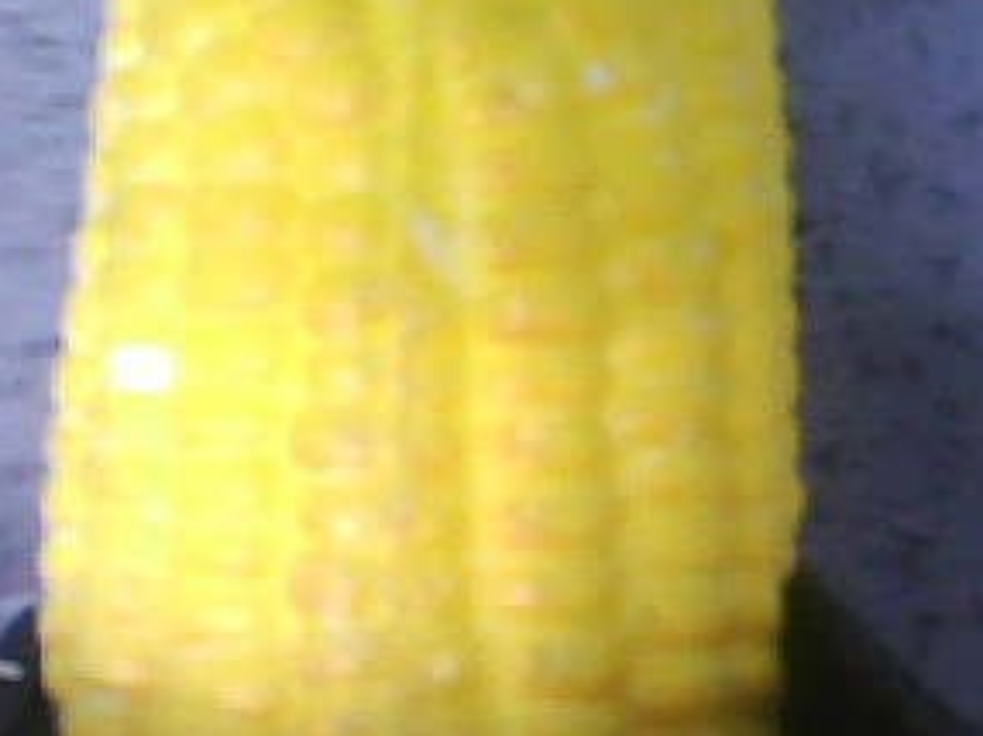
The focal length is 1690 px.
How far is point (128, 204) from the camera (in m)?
0.098
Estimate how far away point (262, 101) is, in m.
0.095
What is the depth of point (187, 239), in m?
0.095
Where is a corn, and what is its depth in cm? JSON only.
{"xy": [424, 493], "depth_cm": 8.9}
